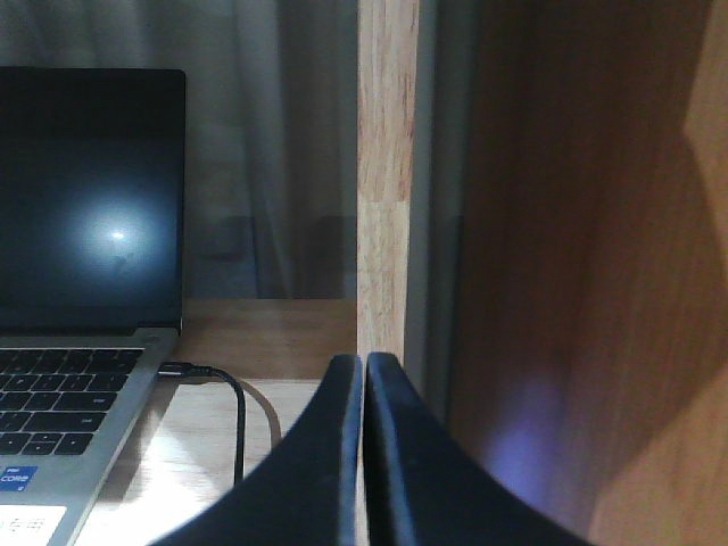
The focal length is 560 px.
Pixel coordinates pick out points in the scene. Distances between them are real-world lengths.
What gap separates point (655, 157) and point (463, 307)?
1.306 ft

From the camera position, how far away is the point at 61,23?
529 millimetres

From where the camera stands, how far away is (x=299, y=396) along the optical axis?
40.7cm

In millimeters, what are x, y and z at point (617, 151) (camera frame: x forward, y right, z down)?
(361, 161, -64)

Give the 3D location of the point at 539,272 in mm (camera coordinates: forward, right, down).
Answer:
(472, 147, 16)

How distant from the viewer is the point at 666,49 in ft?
1.025

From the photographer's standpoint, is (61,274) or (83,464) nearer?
(83,464)

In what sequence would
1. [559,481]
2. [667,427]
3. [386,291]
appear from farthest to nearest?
[559,481], [667,427], [386,291]

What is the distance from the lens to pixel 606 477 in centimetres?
38.7

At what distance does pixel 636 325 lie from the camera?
34.4cm

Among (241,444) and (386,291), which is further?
(241,444)

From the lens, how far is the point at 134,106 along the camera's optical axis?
48.6cm

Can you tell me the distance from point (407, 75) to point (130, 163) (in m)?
0.354

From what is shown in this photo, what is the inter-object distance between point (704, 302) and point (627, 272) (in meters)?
0.064

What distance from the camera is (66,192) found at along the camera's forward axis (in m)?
0.472

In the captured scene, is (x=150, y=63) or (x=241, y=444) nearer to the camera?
(x=241, y=444)

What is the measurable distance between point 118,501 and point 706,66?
0.378 meters

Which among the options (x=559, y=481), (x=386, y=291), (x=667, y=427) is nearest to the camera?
(x=386, y=291)

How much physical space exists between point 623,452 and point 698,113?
212 mm

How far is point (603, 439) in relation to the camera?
0.388 meters

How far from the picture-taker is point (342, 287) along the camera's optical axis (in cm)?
66.0

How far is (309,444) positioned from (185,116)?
47.0 centimetres

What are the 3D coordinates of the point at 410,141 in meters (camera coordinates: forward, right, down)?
(0.203, 0.017, -0.040)
